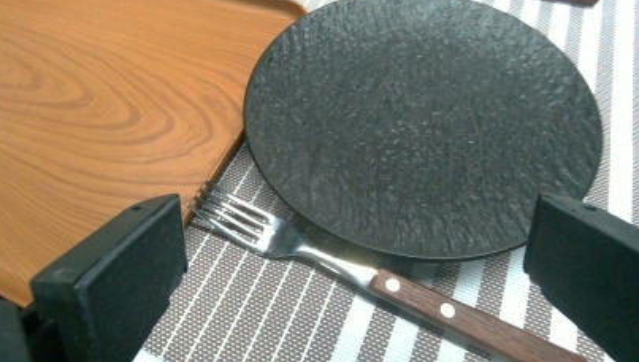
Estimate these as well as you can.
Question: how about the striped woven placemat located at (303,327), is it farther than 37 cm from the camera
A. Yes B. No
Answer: B

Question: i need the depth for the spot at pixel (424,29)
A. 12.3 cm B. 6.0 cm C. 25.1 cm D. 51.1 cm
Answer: C

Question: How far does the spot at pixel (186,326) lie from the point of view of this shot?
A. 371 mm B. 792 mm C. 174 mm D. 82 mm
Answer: C

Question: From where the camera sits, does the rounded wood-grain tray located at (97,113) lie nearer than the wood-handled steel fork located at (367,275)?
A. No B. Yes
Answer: A

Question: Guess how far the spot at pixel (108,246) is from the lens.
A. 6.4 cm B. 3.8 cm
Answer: A

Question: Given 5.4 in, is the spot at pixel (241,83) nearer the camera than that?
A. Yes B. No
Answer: B

